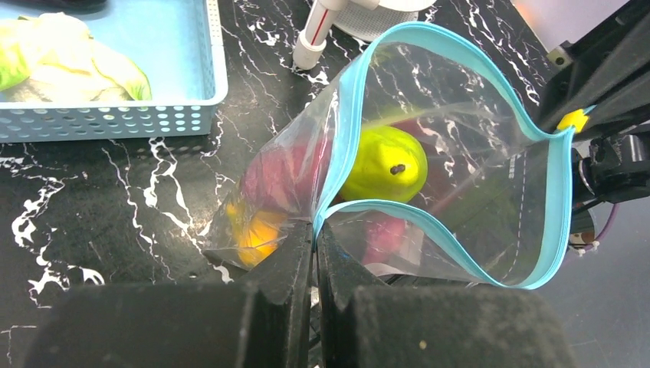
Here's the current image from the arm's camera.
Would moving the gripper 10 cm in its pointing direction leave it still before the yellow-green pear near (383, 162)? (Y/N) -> N
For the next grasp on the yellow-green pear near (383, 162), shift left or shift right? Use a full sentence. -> The side of the gripper that the yellow-green pear near (383, 162) is on is the right.
